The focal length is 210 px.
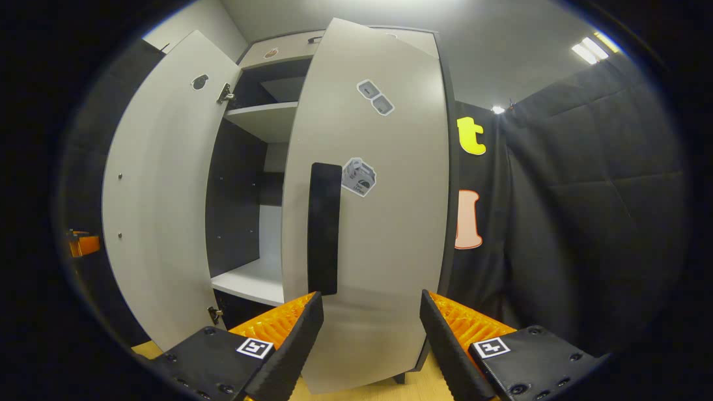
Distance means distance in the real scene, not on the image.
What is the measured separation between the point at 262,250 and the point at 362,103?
0.630 metres

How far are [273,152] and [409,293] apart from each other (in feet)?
2.152

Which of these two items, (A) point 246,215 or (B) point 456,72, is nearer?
(A) point 246,215

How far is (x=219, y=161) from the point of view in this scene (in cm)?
44.5

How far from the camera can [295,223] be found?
1.015ft

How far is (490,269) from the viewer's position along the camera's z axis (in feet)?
2.896

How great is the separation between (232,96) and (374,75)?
353 mm

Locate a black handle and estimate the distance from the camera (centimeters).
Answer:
[323, 228], 29.9 centimeters

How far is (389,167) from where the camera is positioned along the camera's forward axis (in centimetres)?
32.8

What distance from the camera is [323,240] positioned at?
30.0cm

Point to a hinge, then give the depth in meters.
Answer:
(224,93), 0.369 meters

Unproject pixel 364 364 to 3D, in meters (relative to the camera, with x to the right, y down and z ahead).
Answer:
(0.008, 0.394, 0.311)

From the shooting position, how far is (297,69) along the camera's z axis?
448mm

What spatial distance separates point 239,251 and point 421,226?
0.535 m

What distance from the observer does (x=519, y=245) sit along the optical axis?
2.546ft

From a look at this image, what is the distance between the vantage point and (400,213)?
325 millimetres

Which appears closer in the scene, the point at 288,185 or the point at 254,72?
the point at 288,185

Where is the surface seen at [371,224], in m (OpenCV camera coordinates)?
(0.023, 0.042, 0.323)

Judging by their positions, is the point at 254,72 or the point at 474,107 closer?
the point at 254,72
